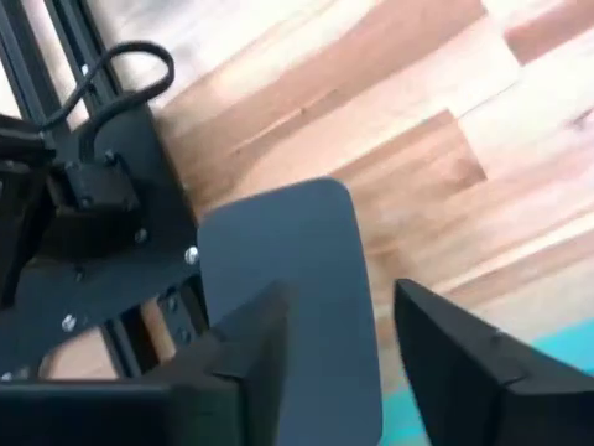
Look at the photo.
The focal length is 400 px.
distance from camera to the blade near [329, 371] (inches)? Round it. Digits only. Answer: 6
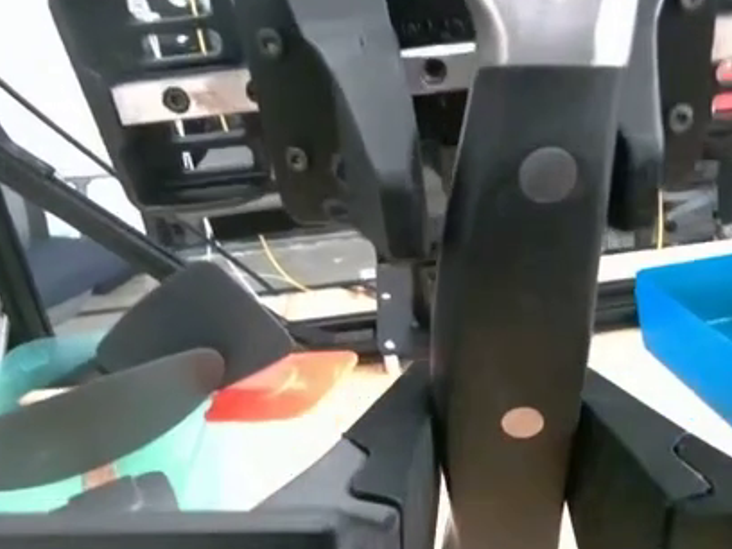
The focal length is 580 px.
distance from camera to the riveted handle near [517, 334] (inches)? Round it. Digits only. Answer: 3
